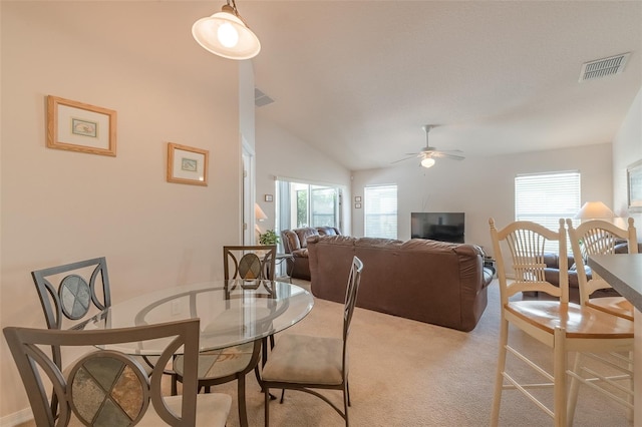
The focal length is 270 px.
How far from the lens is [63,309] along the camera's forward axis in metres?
1.47

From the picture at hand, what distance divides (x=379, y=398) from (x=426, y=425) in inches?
12.4

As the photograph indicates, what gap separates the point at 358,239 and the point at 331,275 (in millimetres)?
648

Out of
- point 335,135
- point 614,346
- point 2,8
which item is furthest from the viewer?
point 335,135

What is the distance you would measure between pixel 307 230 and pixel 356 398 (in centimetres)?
413

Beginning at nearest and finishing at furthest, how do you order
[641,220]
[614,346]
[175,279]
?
[614,346]
[175,279]
[641,220]

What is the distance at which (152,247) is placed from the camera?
2256mm

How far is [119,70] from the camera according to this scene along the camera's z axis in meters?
2.07

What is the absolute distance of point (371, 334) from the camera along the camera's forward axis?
8.86ft

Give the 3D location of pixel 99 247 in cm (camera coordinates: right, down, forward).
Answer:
(-160, 24, 197)

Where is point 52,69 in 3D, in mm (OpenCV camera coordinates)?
(-1737, -932, 1759)

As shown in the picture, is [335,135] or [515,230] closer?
[515,230]

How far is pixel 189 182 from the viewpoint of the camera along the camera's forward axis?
2516 millimetres

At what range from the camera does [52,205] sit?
5.78 feet

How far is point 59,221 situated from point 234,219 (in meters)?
1.39

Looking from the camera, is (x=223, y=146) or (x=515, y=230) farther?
(x=223, y=146)

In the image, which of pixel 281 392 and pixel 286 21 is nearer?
pixel 281 392

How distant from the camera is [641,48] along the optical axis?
8.25 ft

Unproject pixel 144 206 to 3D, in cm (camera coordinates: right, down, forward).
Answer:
(-143, -5, 221)

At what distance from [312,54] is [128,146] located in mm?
2180

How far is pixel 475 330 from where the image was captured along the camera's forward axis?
110 inches

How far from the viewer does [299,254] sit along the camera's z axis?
495 centimetres

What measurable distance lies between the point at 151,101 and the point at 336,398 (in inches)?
105
